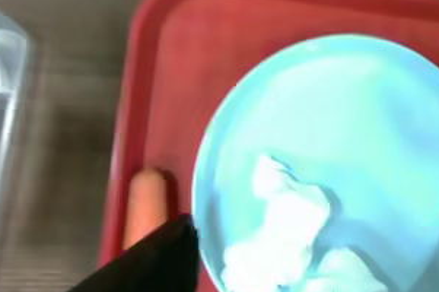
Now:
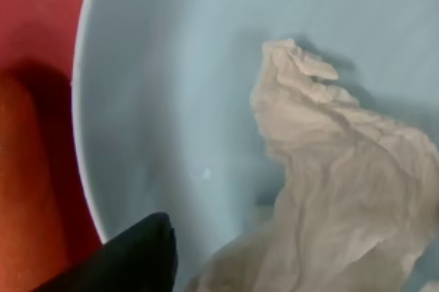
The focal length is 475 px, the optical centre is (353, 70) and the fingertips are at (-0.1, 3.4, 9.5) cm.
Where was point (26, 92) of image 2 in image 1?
[161, 180]
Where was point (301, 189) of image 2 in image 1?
[269, 207]
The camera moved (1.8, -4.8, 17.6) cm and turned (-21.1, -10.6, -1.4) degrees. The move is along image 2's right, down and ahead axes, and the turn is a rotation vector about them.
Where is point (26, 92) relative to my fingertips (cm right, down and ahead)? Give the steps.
Match in image 1: (161, 180)
Lens distortion: small
Corrected for the turn = (161, 180) rotated by (21.1, 10.6, 1.4) degrees = (259, -2)
Shift in x = 259 - 26 = 233 px
Pixels from centre = 259 - 353 = -94 px
Depth = (focal length * move right - pixels from centre * move ahead) / shift = (475 * 1.8 - (-94) * 17.6) / 233 = (855 - (-1654.4)) / 233 = 2509.4 / 233 = 10.8 cm
Right of the camera = (x - centre x) * depth / focal length = (26 - 353) * 10.8 / 475 = -7.4 cm
Down from the camera = (y - centre y) * depth / focal length = (92 - 70) * 10.8 / 475 = 0.5 cm
Offset = (right, down, depth) - fingertips = (-7.4, 0.5, 10.8) - (-0.1, 3.4, 9.5) = (-7.3, -2.9, 1.3) cm
Between the fingers? no
